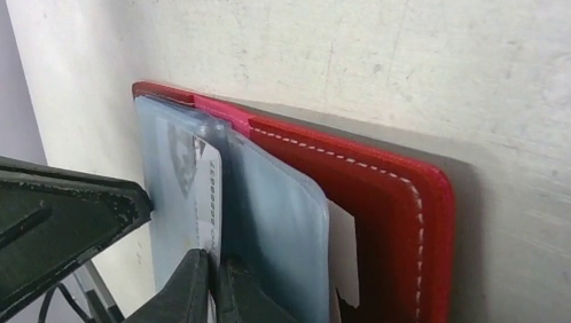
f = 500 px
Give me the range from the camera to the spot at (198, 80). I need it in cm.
15.7 cm
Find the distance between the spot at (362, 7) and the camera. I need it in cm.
9.3 cm
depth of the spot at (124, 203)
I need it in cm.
18.1 cm
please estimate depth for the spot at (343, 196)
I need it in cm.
10.1 cm
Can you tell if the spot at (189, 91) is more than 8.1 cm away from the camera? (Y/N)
Y
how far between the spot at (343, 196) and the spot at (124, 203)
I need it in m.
0.107 m
